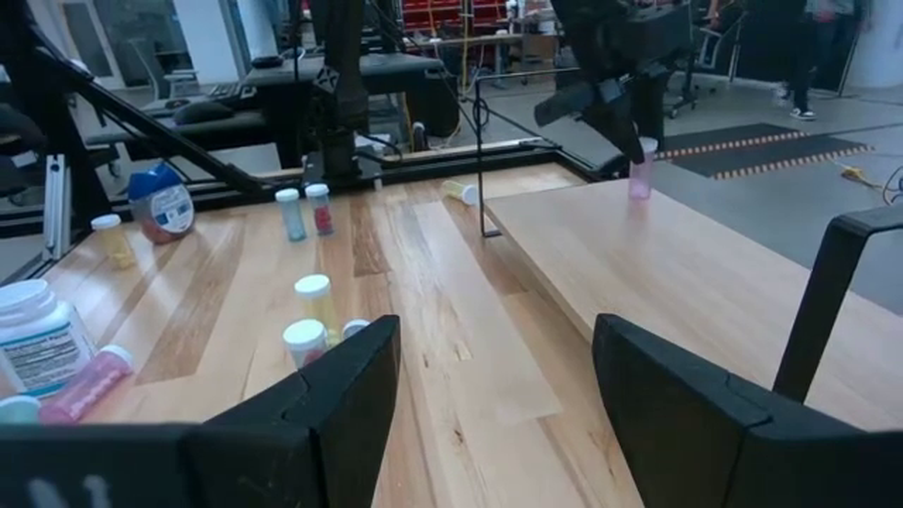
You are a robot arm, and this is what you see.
[request] Would translating the white cap located at x=312, y=287 in the image's +x direction increase its horizontal distance from the gripper? Return a boolean.
[reply] False
[request] So in this frame, is the pink bottle located at x=107, y=367 off to the left or the right of the gripper?
[reply] left
[request] The white cap located at x=312, y=287 remains still. In the picture, must the pink bottle located at x=107, y=367 travel down or up to get to it?
[reply] up
